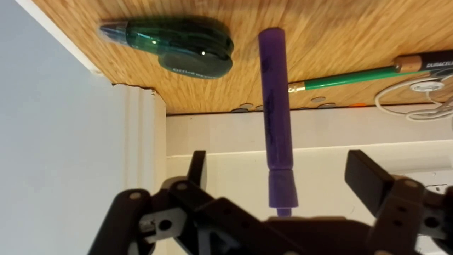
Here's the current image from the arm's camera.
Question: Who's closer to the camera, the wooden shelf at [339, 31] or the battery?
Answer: The wooden shelf.

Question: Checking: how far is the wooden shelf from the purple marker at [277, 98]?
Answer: 7.0 cm.

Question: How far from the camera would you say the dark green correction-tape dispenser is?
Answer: 15.7 cm.

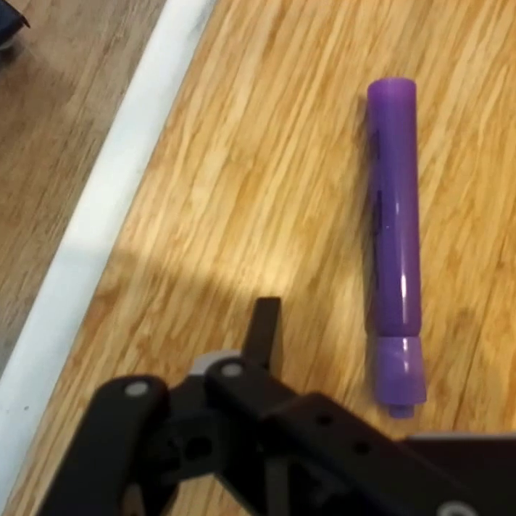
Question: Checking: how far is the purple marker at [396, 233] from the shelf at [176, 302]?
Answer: 8.0 cm.

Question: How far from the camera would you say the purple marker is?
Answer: 18.8 cm.

